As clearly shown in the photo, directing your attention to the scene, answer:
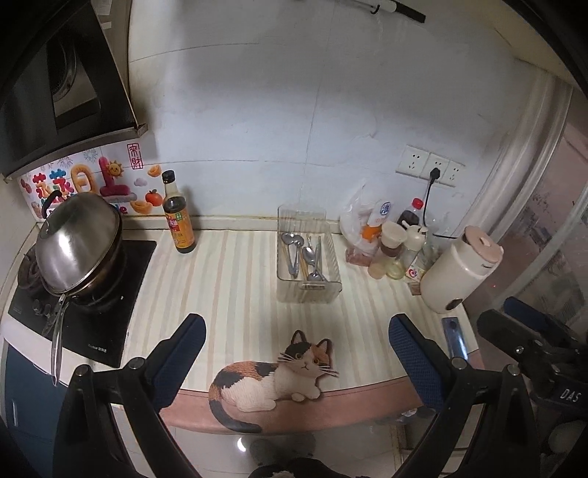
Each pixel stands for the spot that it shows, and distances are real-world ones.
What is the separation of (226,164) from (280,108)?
0.657 ft

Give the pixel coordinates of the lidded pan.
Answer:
[79,246]

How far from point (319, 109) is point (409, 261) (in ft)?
1.583

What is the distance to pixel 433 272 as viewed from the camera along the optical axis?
0.571 meters

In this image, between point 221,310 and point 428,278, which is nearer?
point 221,310

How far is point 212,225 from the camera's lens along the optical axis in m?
0.673

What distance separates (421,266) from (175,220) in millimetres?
764

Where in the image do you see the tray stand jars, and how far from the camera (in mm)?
(395, 250), 552 mm

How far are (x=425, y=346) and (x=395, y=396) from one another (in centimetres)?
47.6

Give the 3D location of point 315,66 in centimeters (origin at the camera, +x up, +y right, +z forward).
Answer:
(39.4, 4.4, 36.4)

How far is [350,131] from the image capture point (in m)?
0.494

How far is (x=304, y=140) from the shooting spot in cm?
50.8

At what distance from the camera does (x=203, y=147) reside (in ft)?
1.611

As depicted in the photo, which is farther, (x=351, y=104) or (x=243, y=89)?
(x=351, y=104)

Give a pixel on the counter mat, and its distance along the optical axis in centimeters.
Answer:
(228,279), 57.1 centimeters

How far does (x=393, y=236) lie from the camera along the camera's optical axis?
52.8 cm

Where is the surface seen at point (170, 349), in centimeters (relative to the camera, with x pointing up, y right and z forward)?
(-4.4, -5.4, 8.0)

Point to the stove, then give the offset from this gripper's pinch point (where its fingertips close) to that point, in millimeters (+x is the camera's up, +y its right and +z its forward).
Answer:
[110, 330], offset (-171, -466, 268)

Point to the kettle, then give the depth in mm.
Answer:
(459, 270), 464 mm

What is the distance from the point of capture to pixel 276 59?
1.142 ft

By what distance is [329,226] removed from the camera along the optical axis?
2.372 ft

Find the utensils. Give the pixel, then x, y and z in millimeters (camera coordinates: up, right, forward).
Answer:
(306, 257), at (-23, 33, 653)

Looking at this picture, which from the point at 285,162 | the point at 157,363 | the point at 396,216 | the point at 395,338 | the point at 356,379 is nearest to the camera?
the point at 157,363
